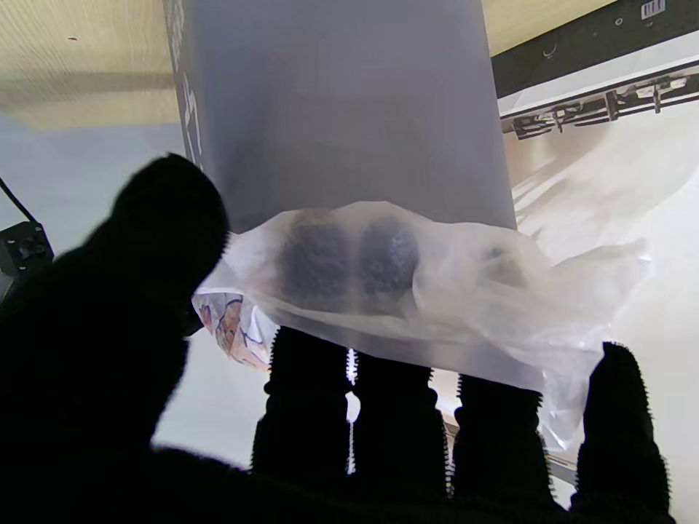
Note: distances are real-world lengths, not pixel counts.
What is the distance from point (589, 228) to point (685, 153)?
0.126m

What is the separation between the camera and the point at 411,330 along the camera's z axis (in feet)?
0.319

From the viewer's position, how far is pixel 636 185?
44.7cm

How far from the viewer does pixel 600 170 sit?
47.9 centimetres

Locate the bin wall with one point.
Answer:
[339, 110]

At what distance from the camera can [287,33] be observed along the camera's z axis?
17.3 cm

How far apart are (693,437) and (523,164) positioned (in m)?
0.389

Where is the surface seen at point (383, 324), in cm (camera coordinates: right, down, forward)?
(0.9, 1.5, 9.8)

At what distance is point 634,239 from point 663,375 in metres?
0.158

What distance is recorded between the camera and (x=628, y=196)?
453 millimetres

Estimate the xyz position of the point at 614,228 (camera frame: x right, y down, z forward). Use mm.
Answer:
(322, -41, 468)

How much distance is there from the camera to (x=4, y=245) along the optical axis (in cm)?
35.6

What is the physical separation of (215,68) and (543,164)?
49.9 cm

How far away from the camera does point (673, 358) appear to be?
421 mm

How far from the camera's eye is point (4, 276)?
14.74 inches
